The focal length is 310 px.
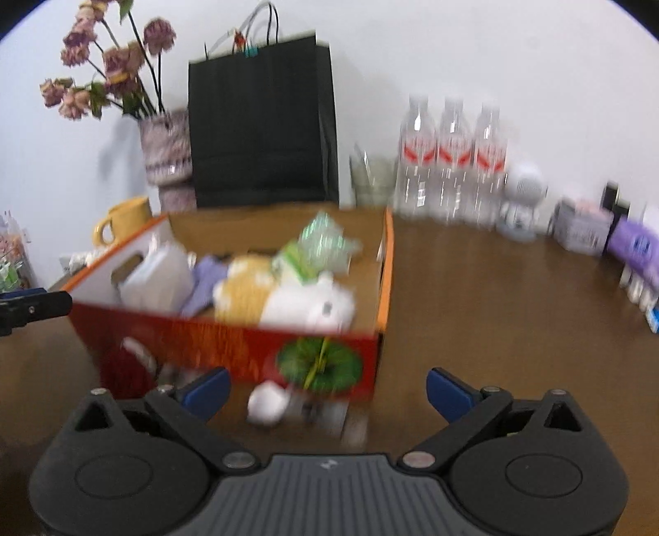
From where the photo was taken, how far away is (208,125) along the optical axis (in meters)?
0.45

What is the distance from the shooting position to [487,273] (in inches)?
14.49

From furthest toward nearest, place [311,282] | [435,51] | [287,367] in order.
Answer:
[435,51], [311,282], [287,367]

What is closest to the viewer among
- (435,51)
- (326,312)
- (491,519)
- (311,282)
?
(491,519)

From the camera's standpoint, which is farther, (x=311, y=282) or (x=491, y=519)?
(x=311, y=282)

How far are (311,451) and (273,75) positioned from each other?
49.5cm

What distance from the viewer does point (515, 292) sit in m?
0.33

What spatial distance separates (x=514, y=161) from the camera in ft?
1.46

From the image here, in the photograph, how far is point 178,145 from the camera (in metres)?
0.49

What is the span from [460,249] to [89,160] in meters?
1.02

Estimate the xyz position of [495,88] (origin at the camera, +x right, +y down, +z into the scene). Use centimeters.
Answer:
(29.5, -37.1, 39.5)

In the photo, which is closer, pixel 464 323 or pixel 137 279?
pixel 137 279

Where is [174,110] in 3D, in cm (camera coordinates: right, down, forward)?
(-29.7, -35.3, 44.7)

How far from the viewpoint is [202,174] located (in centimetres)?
49.8

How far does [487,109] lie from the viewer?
1.311 feet

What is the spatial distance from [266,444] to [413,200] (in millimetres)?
471

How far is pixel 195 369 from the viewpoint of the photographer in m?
0.23

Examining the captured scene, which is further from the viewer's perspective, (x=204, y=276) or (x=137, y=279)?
(x=204, y=276)

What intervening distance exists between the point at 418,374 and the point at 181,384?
19.6 cm

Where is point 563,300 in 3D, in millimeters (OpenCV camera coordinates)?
(300, 5, 311)

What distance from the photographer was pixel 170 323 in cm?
20.1

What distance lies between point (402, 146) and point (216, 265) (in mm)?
354

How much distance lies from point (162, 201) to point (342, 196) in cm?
37.8
